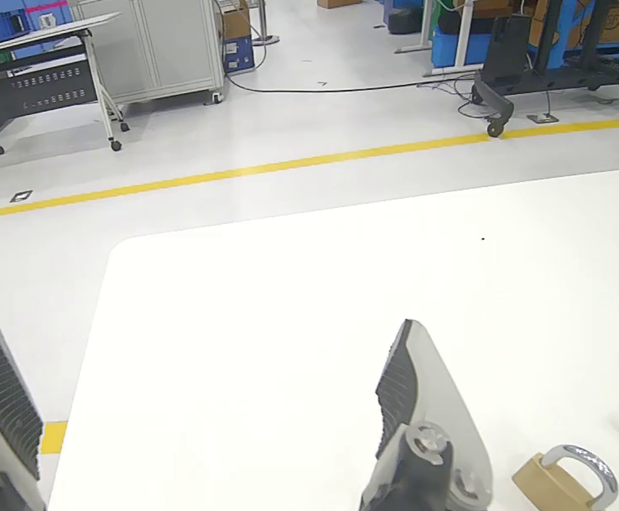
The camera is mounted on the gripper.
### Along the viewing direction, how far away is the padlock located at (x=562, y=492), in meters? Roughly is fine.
0.25 meters

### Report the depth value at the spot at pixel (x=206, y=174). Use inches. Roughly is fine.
83 inches

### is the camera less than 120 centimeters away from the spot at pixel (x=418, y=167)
no

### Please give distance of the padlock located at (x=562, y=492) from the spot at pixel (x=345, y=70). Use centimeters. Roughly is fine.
342 centimeters

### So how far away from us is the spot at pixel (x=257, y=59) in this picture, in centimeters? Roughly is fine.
376 centimeters

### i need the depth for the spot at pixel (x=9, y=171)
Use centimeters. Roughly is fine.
229 centimeters

